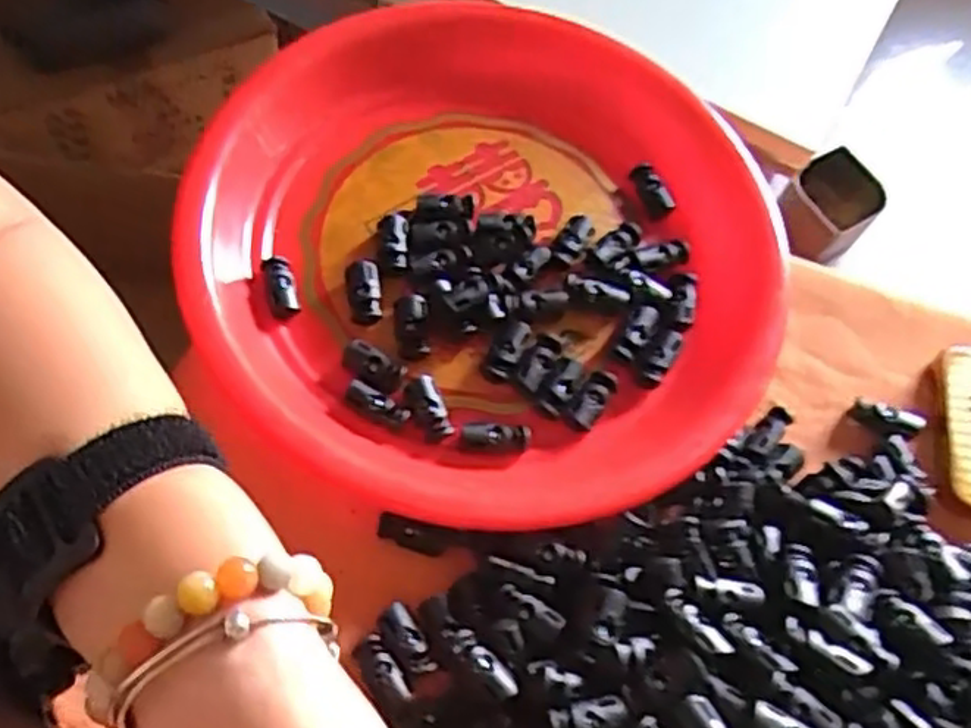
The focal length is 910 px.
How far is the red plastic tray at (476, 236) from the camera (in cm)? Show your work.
Endpoints: (170, 267), (786, 267)
Real span ~ 27.4 cm
Span in pixels = 786 - 170 = 616 px
Distance from the camera = focal length * real span / span in pixels = 910 * 27.4 / 616 = 40.5 cm
